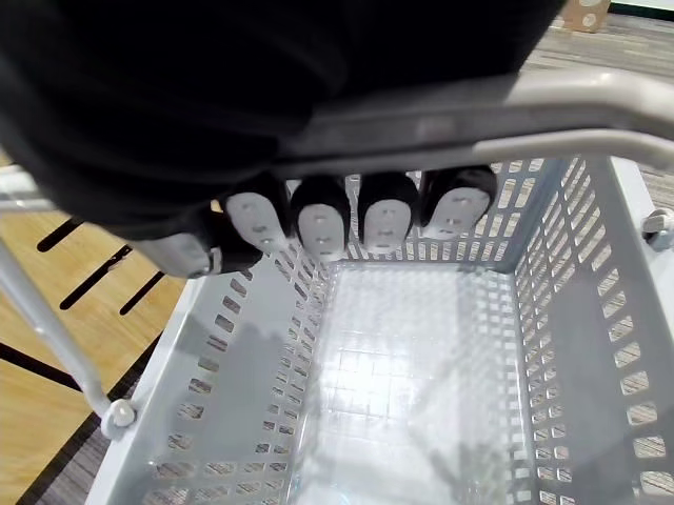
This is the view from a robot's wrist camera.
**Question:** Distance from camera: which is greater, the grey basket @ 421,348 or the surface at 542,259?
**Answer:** The grey basket @ 421,348

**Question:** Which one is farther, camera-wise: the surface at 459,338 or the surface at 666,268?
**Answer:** The surface at 459,338

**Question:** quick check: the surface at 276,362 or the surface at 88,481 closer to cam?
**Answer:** The surface at 276,362

